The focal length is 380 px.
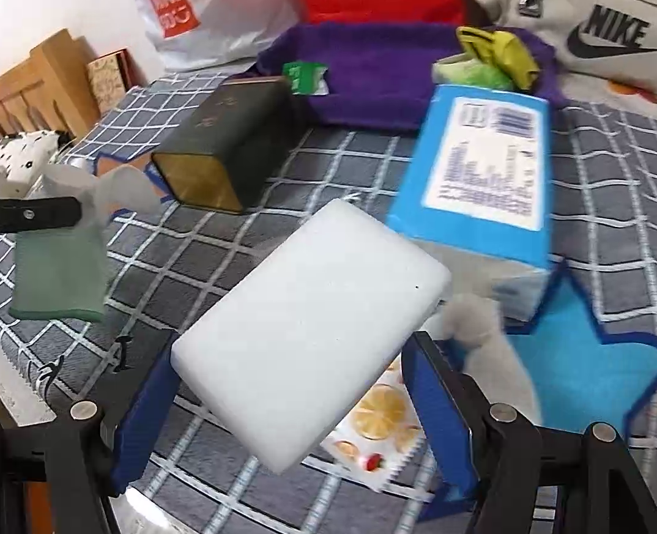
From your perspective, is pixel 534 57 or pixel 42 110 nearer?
pixel 534 57

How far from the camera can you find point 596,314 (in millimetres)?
188

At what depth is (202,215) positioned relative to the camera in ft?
1.00

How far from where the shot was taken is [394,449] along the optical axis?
0.563ft

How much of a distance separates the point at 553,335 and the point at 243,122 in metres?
0.26

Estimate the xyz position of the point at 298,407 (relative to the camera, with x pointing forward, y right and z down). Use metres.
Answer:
(0.097, -0.008, 0.038)

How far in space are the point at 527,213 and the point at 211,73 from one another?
0.49 metres

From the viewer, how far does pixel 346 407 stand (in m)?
0.10

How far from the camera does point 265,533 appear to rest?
0.502ft

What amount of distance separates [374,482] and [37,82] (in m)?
1.27

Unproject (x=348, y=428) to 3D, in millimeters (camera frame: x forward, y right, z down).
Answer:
(179, 12, 82)

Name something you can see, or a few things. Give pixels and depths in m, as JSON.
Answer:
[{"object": "white foam block", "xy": [318, 335], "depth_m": 0.105}]

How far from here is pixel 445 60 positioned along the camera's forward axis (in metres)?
0.34

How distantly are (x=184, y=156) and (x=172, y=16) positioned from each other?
33.8 cm

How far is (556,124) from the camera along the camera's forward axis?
29.8cm

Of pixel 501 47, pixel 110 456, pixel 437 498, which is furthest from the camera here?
pixel 501 47

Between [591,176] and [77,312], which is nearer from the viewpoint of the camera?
[77,312]

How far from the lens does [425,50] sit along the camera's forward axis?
0.41 metres
